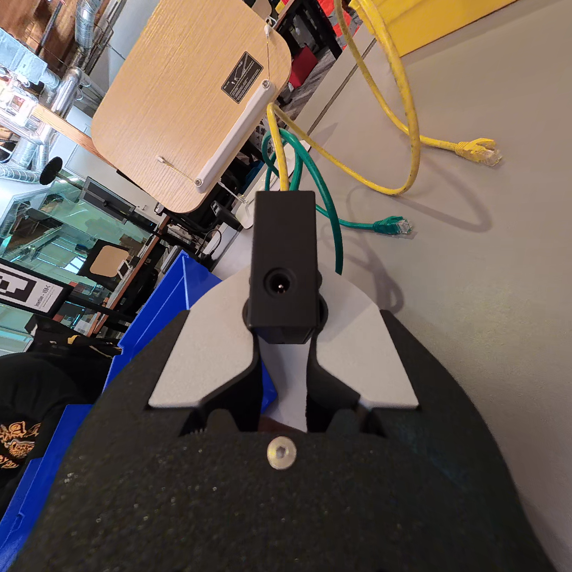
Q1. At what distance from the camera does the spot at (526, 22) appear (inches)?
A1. It's 9.1 inches away.

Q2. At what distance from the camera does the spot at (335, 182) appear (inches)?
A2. It's 13.8 inches away.

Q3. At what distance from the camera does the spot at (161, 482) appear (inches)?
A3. It's 1.8 inches away.

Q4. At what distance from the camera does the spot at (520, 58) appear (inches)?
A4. It's 8.5 inches away.

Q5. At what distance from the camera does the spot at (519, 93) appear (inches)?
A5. It's 7.9 inches away.

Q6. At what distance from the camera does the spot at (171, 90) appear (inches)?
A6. It's 16.2 inches away.

